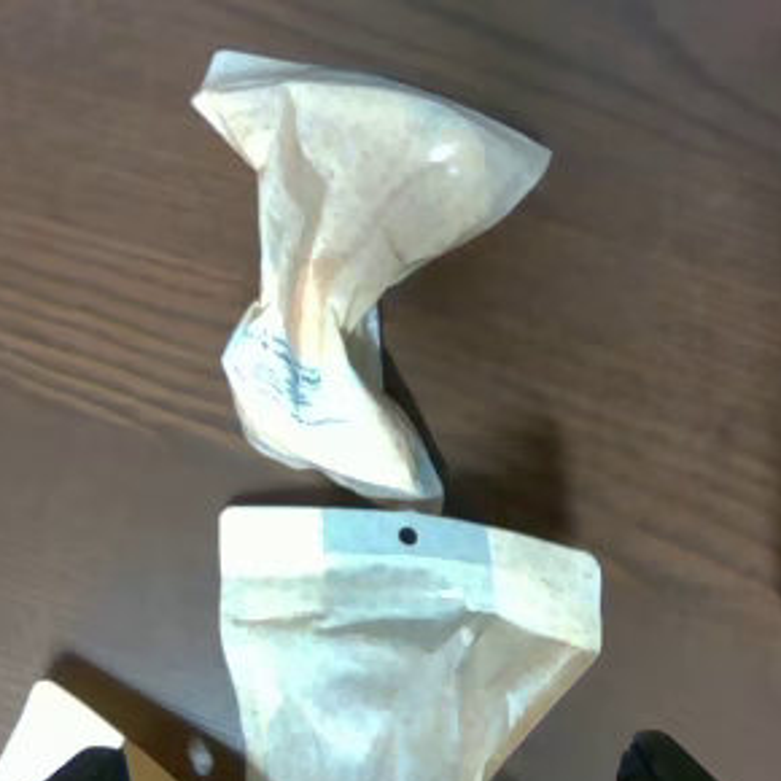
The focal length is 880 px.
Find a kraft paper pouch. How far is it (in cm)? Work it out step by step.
Position in the image: (394, 173)
Edges: (268, 452), (387, 80)
Size in pixels = sqrt((387 - 268)^2 + (452 - 80)^2) = 391 px
Physical size ≈ 15.7 cm
Depth = focal length * physical size / size in pixels = 880 * 15.7 / 391 = 35.3 cm
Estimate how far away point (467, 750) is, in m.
0.323
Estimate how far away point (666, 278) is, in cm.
38.4
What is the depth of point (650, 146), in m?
0.389
